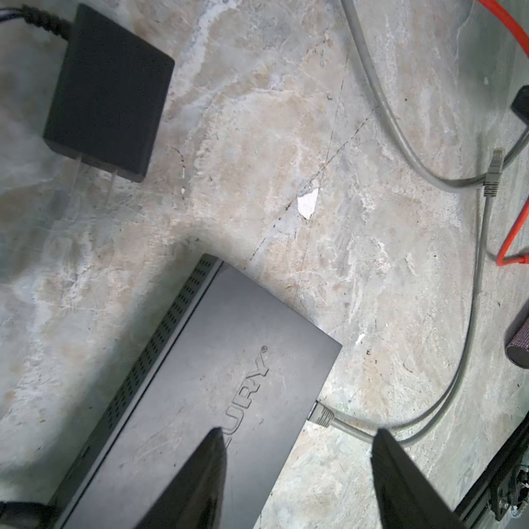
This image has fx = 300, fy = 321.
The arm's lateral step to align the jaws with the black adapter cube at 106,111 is 0.072 m left.
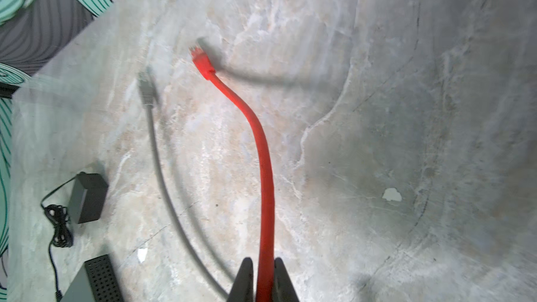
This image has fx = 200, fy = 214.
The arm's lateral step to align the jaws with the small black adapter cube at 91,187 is 0.208 m left.
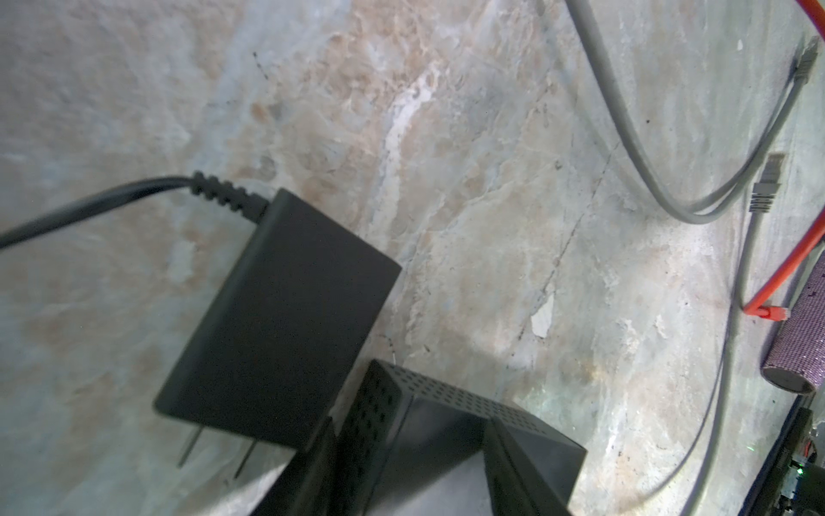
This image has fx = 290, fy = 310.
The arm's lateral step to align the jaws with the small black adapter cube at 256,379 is 0.032 m left.
